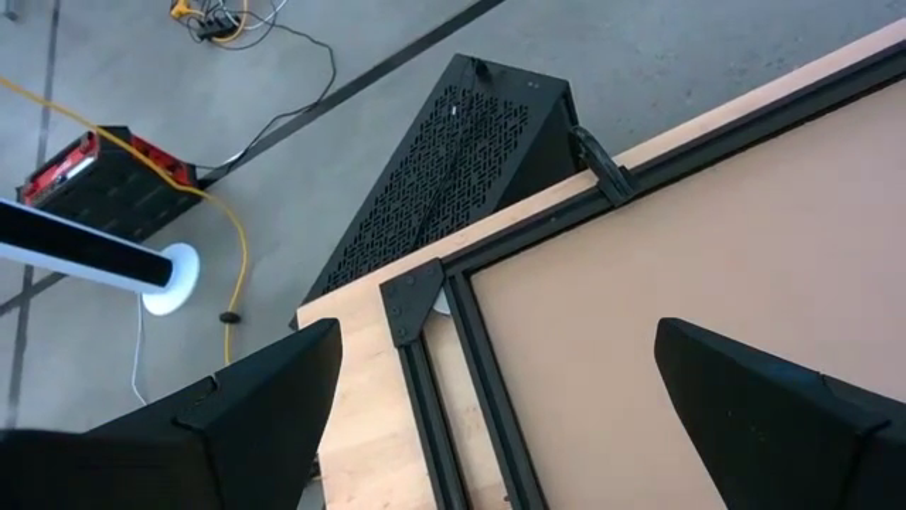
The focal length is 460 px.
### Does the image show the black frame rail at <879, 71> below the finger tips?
No.

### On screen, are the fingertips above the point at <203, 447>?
Yes.

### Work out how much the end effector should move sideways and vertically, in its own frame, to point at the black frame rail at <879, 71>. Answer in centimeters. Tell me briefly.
It's 27.9 centimeters right and 7.0 centimeters up.

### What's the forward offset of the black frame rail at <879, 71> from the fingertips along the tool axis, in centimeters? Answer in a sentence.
The axial distance from the jaws to the black frame rail at <879, 71> is 24.1 centimeters.

